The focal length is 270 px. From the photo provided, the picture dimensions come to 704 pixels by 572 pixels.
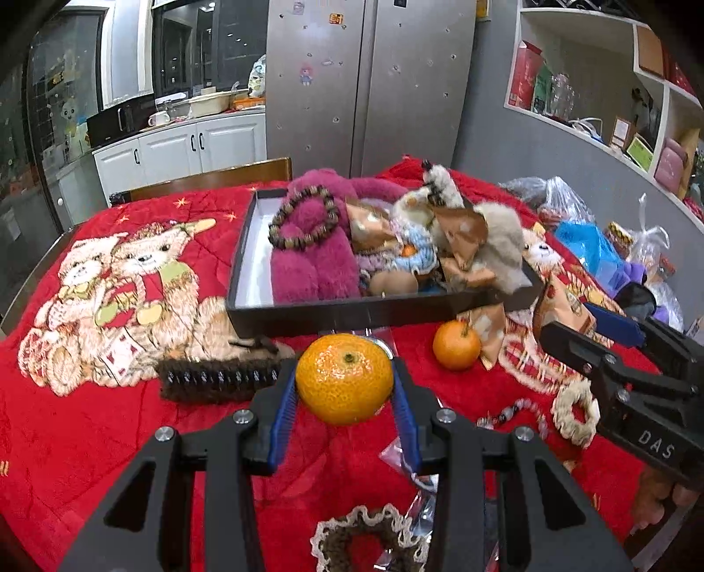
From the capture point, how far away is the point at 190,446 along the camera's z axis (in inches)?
2.49

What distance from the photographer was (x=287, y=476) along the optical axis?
138 millimetres

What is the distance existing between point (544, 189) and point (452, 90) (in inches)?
30.82

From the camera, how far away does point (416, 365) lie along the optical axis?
204mm

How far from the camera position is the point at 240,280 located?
23.1cm

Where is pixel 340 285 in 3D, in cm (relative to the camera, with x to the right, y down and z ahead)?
(-0.4, -0.7, 20.5)

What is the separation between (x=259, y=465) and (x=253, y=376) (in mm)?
107

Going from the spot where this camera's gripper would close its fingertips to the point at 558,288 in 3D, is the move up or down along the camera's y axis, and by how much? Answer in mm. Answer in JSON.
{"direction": "up", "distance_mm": 38}

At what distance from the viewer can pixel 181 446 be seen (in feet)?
0.204

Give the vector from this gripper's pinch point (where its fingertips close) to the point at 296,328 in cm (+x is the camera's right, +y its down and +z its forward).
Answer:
(-3.8, -0.9, 7.8)

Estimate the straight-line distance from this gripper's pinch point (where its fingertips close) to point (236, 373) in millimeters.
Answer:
79

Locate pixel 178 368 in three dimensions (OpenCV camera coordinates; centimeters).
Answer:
(-11.0, 4.9, 15.0)

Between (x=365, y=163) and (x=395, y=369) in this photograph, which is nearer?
(x=395, y=369)

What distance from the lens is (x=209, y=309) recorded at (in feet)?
0.733

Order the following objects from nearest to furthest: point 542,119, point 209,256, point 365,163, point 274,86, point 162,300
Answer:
point 162,300, point 209,256, point 542,119, point 274,86, point 365,163

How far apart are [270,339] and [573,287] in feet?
1.274

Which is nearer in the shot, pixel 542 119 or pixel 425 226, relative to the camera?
pixel 425 226

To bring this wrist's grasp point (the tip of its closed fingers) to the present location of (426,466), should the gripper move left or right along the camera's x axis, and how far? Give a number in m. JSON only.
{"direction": "right", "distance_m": 0.023}

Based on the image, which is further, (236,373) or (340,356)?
(236,373)

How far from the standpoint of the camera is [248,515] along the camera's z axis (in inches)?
1.72

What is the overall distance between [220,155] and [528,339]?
169.3 centimetres

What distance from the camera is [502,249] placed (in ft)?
0.678

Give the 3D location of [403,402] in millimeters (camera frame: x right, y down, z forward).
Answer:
(20, 37, 87)

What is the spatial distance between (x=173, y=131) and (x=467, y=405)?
1.819m

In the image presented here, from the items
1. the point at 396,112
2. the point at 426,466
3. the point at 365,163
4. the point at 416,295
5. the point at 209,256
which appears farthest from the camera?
the point at 365,163

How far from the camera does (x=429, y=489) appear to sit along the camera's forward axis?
130 mm

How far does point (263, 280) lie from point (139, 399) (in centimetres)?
16.3
